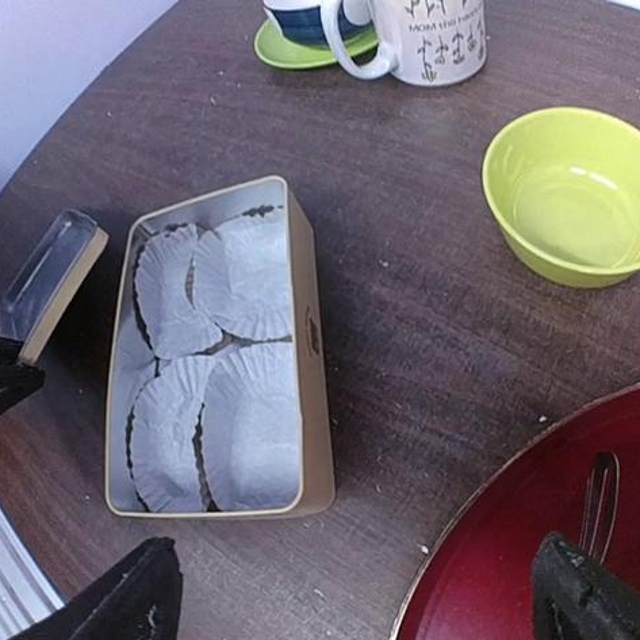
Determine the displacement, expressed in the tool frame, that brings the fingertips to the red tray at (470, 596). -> right 5.9cm, down 11.4cm, forward 6.0cm
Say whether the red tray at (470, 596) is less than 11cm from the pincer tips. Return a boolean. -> false
